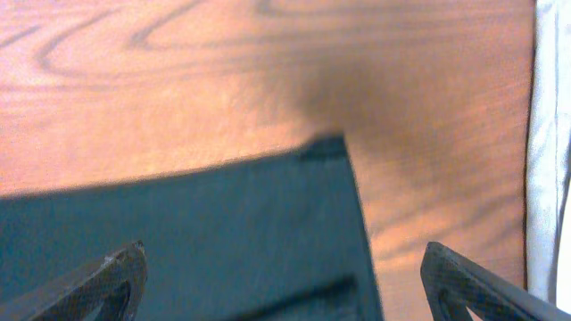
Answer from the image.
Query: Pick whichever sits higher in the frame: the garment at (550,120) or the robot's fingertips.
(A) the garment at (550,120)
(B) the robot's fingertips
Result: (A) the garment at (550,120)
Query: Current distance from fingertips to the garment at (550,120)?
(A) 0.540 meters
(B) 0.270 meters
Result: (B) 0.270 meters
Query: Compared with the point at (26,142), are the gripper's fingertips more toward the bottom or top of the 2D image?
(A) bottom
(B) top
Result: (A) bottom
